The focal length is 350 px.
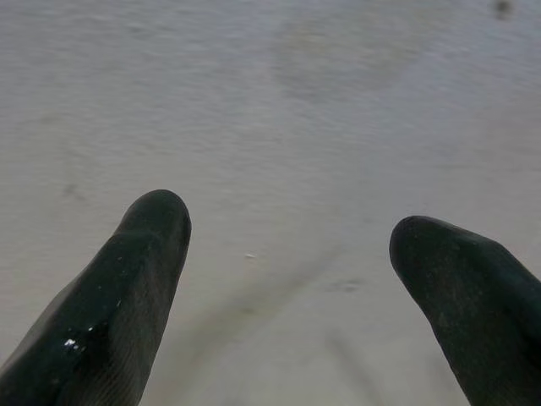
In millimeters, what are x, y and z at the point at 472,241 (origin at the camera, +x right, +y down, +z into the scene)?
(44, 9, 75)

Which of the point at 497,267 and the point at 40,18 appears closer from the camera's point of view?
the point at 497,267

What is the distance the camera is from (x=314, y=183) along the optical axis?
0.631ft

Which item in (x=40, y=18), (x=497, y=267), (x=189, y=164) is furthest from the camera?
(x=189, y=164)

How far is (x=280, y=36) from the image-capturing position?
143 millimetres

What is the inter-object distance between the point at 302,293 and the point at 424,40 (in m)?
0.178

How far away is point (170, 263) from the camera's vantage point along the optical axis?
0.083m

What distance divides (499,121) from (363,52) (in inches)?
3.64

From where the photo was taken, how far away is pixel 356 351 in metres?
0.316

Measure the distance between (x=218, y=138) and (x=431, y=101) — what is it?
108 mm

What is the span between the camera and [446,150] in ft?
0.629

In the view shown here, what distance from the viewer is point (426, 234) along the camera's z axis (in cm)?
8.8

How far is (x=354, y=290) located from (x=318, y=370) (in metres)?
0.118

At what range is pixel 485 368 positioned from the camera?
6.7cm

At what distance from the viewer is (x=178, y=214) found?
0.307 feet

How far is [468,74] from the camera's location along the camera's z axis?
0.165m

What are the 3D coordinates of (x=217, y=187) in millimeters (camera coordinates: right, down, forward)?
(-29, -8, 183)

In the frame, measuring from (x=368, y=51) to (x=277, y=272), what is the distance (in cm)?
14.8

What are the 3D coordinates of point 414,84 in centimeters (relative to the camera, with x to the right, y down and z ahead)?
(6.8, -5.7, 16.4)

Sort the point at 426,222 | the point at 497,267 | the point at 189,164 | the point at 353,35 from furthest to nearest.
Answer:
the point at 189,164, the point at 353,35, the point at 426,222, the point at 497,267

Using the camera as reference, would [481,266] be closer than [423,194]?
Yes

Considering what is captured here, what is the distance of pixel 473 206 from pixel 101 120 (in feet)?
0.728
